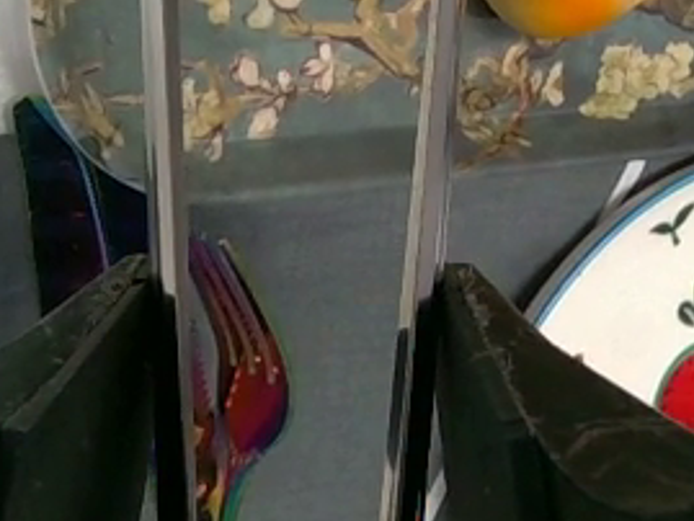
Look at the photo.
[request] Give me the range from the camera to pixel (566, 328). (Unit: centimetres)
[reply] Roughly 32.0cm from the viewpoint.
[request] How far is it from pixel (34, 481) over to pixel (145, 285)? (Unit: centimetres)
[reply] 5.0cm or so.
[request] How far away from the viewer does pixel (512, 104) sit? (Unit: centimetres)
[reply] Approximately 29.0cm.
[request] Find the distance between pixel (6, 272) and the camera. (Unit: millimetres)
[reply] 236mm, roughly.
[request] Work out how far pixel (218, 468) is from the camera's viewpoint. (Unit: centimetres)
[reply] 27.9cm, roughly.
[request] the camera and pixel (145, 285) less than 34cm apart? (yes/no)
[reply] Yes.
